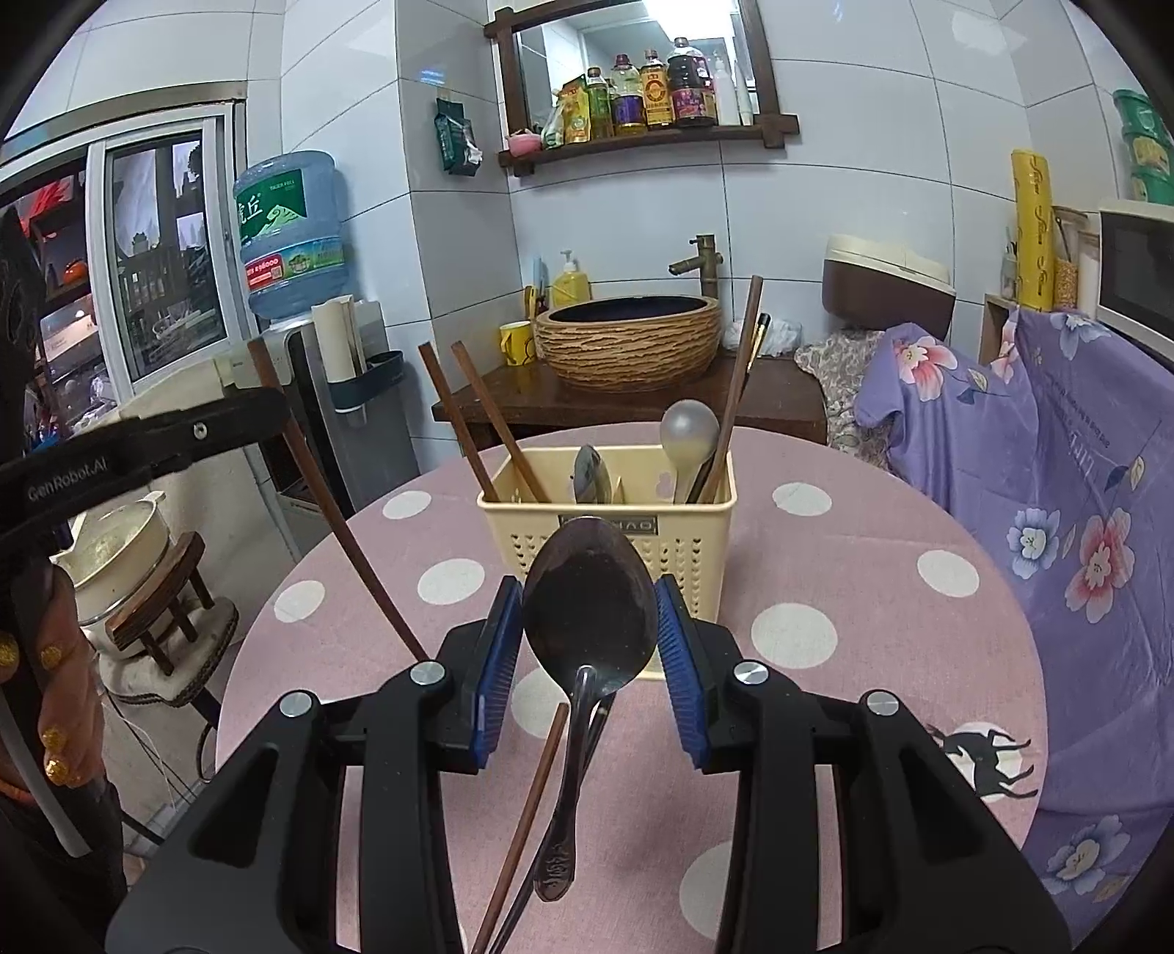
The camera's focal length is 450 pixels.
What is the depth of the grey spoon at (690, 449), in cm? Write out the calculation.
Actual span ≈ 3.2 cm
Edge pixels: (666, 455), (716, 444)
Span in the image = √((716 − 666)² + (455 − 444)²) = 51 px
Depth = focal length × actual span ÷ span in the image = 450 × 3.2 ÷ 51 = 28.2 cm
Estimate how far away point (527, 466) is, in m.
0.30
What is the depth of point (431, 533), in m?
0.51
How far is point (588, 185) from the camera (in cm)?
101.9
